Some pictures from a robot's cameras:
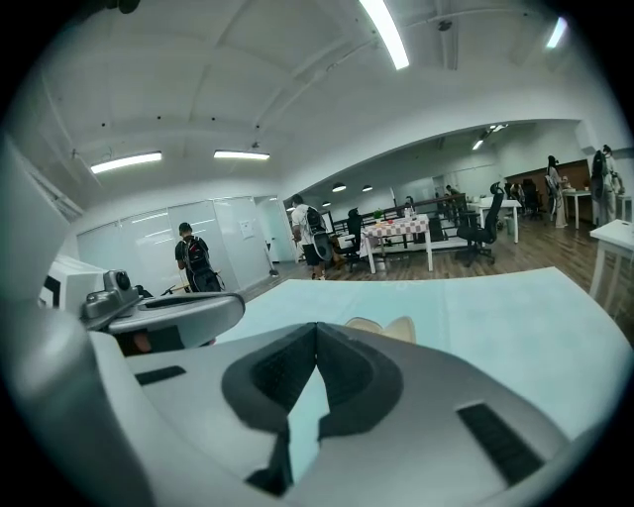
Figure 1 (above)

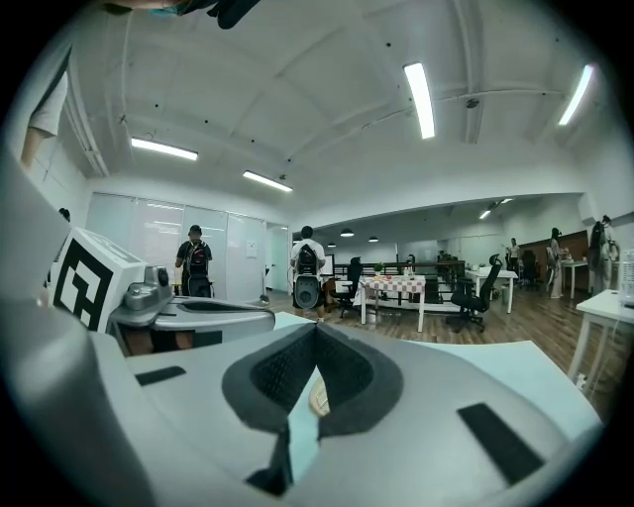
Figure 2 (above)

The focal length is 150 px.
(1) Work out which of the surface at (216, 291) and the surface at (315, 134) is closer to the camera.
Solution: surface at (315, 134)
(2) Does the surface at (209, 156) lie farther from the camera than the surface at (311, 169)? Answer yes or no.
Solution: no
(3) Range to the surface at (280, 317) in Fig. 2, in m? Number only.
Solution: 0.79
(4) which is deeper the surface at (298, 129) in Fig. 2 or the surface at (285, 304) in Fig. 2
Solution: surface at (285, 304) in Fig. 2
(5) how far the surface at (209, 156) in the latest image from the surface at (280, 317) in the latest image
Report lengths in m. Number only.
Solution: 3.98
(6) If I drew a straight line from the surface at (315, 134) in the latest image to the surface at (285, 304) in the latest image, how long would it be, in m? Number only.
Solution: 3.91
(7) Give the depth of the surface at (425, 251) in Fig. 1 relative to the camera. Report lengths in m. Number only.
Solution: 2.52
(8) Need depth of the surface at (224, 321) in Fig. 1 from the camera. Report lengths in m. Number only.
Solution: 0.11
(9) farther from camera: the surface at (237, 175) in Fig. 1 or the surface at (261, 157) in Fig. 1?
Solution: surface at (237, 175) in Fig. 1
